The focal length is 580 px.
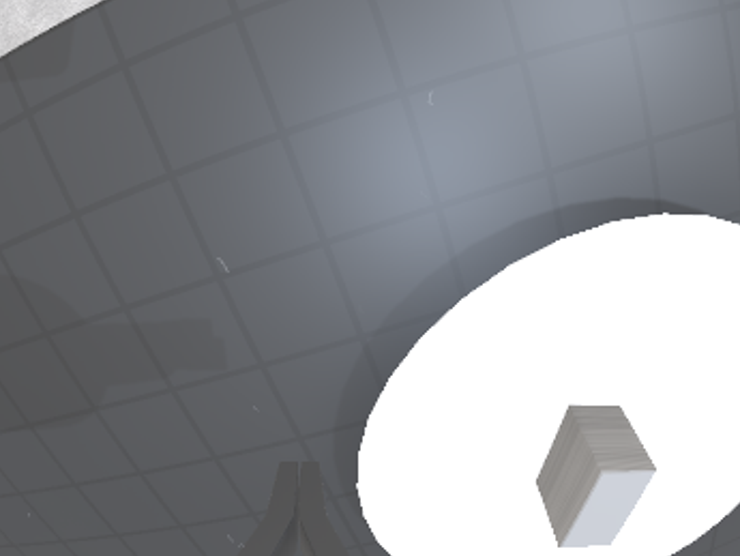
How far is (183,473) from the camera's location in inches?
10.04

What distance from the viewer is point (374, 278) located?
0.21 m

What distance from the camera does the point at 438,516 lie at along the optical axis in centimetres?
25.9

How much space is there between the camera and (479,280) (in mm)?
215

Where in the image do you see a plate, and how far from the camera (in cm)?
(588,338), 22.6 cm

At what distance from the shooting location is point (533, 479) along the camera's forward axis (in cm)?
26.2

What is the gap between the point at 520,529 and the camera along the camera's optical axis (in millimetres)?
277

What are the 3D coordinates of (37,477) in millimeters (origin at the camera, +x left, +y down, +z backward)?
(171, 105, -257)

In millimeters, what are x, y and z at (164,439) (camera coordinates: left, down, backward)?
(92, 73, -245)

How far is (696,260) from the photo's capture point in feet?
0.66

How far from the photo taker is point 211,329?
0.22 m

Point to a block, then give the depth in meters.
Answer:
(593, 475), 0.209 meters
